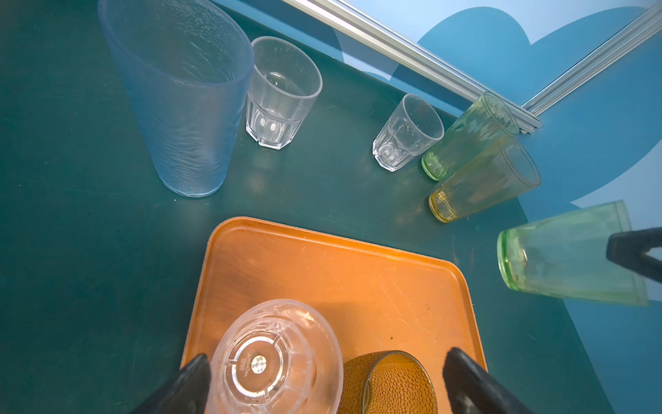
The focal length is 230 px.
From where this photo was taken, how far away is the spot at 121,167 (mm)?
~223 millimetres
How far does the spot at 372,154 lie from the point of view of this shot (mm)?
~406 millimetres
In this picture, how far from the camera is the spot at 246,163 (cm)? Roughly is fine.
~29 centimetres
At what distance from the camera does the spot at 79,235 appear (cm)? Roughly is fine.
~19 centimetres
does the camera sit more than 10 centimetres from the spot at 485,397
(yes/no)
no
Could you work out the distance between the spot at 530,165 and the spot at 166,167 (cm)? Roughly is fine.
~47 centimetres
